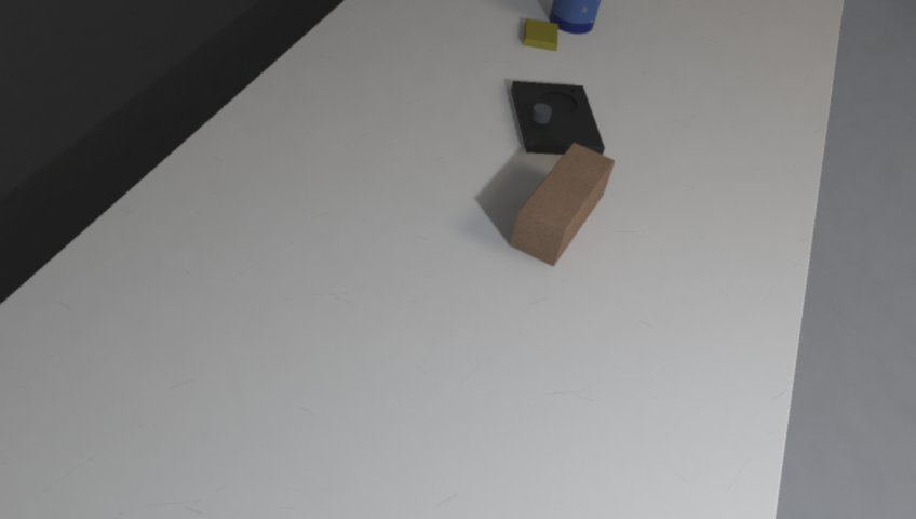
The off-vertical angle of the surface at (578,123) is 90°.
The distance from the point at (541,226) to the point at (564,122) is 213 mm.
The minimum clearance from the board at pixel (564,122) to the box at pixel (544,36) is 92 mm.
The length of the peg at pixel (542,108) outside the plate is 12 mm.
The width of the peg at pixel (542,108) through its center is 20 mm.
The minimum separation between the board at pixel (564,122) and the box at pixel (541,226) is 39 mm.
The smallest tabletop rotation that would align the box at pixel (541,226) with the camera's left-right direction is 61°.
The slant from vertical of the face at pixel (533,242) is 0°.
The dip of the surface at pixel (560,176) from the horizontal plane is 0°.
